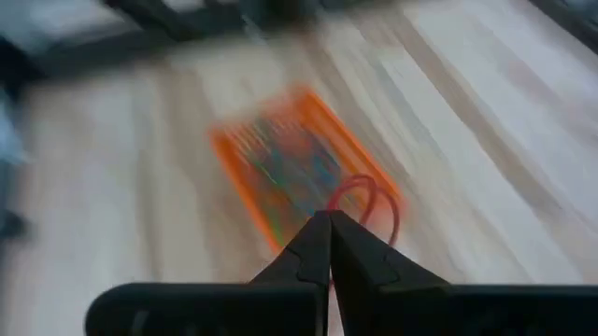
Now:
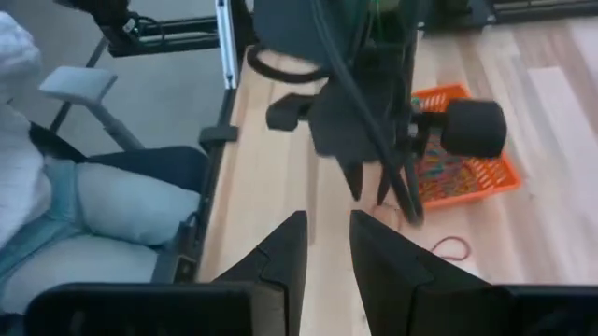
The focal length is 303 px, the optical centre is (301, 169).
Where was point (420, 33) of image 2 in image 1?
[254, 34]
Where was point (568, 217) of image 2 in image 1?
[461, 213]
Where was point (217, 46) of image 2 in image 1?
out of view
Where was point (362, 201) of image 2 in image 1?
[224, 276]
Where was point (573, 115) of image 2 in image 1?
[430, 95]
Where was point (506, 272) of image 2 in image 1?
hidden
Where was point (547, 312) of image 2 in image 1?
on the gripper
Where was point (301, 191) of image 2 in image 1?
hidden
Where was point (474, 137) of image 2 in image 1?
moved
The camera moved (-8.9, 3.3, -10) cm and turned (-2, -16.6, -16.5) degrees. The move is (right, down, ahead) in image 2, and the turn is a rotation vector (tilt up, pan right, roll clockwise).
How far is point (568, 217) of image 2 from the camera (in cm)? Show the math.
Match in image 1: (461, 213)
Lens distortion: small
Without the rotation = (461, 213) rotated by (2, 16.6, 16.5) degrees = (570, 278)
Parallax in y = 278 − 217 = 61 px
Pixels from centre = 278 − 169 = 109 px
Depth = (focal length × move down − pixels from centre × move ahead) / parallax = (303 × 3.3 − 109 × (-10)) / 61 = (999.9 − (-1090)) / 61 = 2089.9 / 61 = 34.3 cm
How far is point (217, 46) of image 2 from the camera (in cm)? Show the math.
Match in image 1: out of view, so can't triangulate
Estimated depth ≈ 57.4 cm
